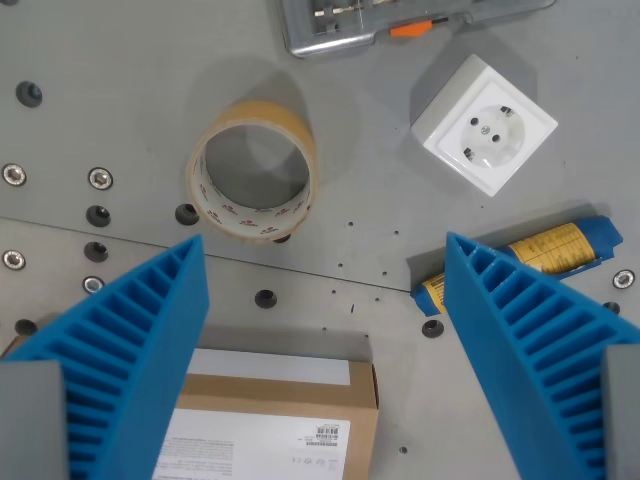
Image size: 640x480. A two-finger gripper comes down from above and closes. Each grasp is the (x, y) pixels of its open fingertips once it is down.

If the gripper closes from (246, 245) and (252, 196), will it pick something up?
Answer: Yes

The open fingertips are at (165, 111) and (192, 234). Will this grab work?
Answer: No

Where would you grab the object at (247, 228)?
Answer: [[291, 179], [329, 191]]

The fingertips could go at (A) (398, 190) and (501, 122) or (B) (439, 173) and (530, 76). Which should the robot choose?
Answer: B

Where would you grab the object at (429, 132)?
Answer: [[442, 174], [519, 69]]

